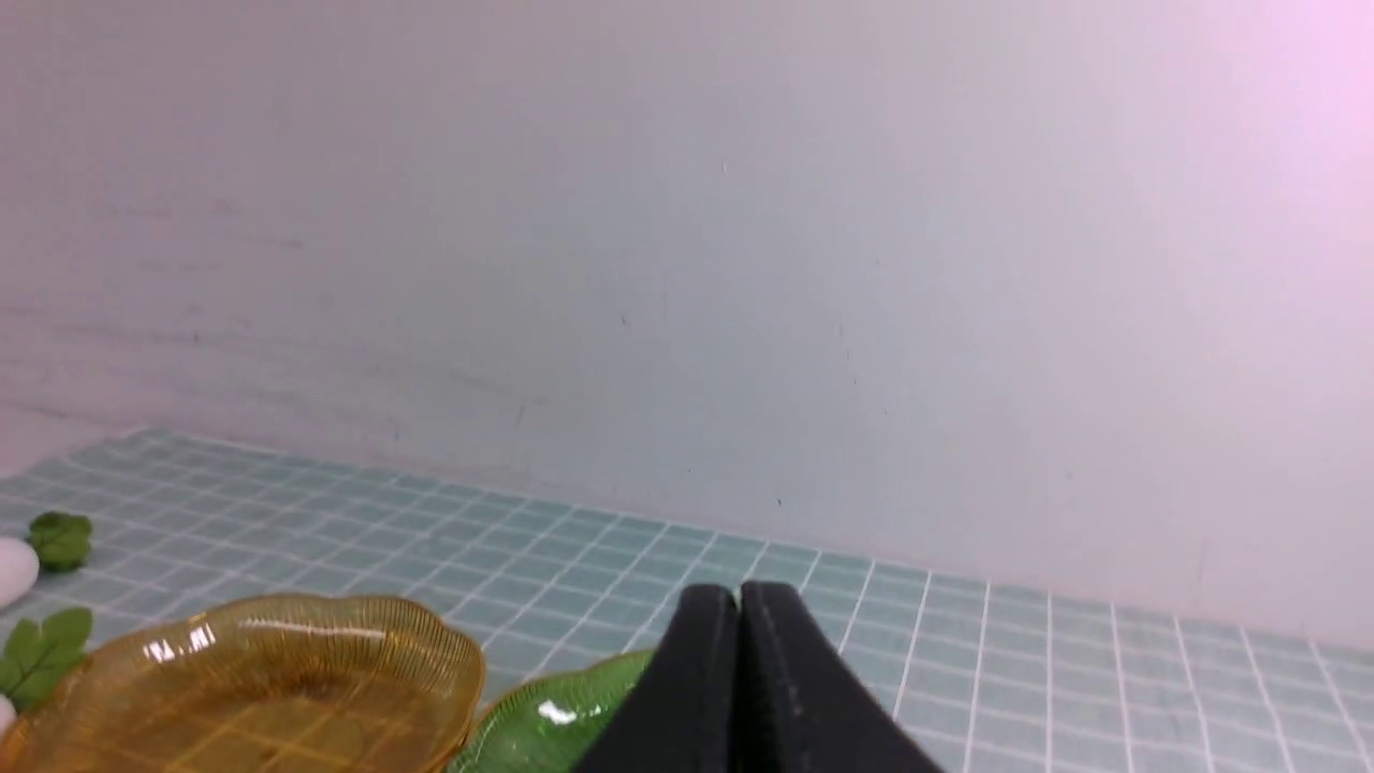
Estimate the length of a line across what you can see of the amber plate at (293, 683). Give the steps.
Real size ≈ 25.7 cm
Edge pixels: (61, 683), (482, 683)
Size in pixels = 482 − 61 = 421 px
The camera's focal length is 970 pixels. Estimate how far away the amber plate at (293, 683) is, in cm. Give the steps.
Distance = focal length × real size ÷ size in pixels = 970 × 25.7 ÷ 421 = 59.2 cm
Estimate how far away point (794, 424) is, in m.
0.88
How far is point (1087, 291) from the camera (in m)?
0.76
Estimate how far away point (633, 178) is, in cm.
86.2
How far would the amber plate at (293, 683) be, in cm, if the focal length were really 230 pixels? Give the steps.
Distance = focal length × real size ÷ size in pixels = 230 × 25.7 ÷ 421 = 14.0 cm
